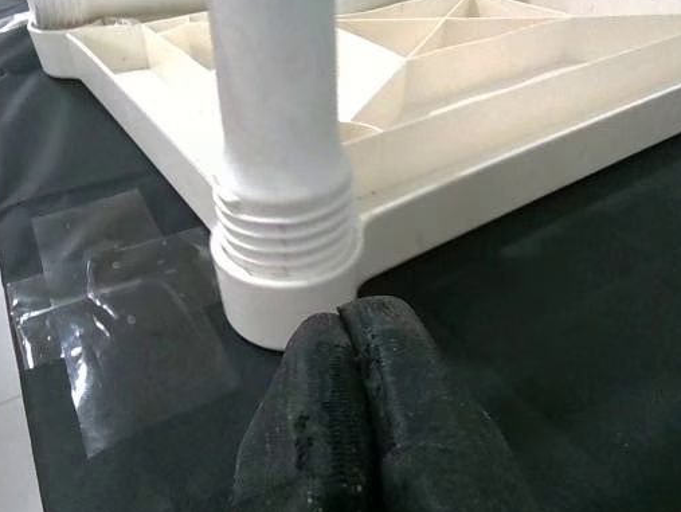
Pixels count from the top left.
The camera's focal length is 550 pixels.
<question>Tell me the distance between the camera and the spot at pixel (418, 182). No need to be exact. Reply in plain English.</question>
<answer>Looks like 227 mm.</answer>
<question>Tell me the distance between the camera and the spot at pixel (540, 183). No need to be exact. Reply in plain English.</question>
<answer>Looks like 251 mm.</answer>
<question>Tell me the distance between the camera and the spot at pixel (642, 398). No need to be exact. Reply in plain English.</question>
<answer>Looks like 186 mm.</answer>
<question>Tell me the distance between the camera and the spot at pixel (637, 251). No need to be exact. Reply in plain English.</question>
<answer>Looks like 243 mm.</answer>
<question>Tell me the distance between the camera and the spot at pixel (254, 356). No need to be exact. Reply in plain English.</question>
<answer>Looks like 198 mm.</answer>
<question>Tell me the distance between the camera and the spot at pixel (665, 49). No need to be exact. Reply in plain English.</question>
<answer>Looks like 277 mm.</answer>
